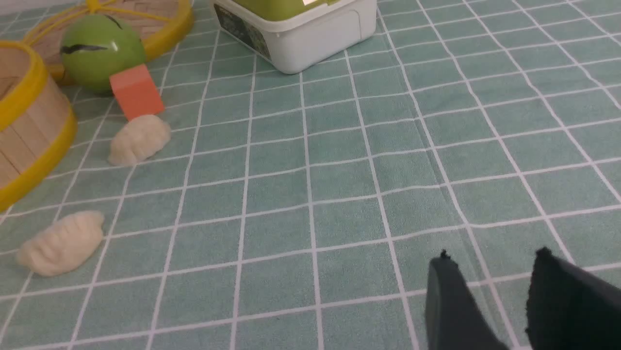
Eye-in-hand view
Using depth, how far is the surface at (x=42, y=71) from the surface at (x=595, y=271) in cm? Leave out the unit.

45

Say the depth of the surface at (x=595, y=271). I need it in cm. Leave out the unit.

24

At what distance from the camera does the surface at (x=344, y=156) appear in cm? Leave out the unit.

34

Which lies at the greater depth: the surface at (x=169, y=181) or the surface at (x=108, y=110)?

surface at (x=108, y=110)

How far from the camera would you say the surface at (x=368, y=191) is in cm? Leave out the unit.

31

